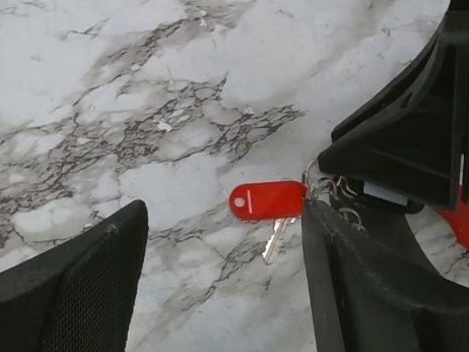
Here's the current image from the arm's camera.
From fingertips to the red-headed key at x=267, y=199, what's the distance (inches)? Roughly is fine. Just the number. 4
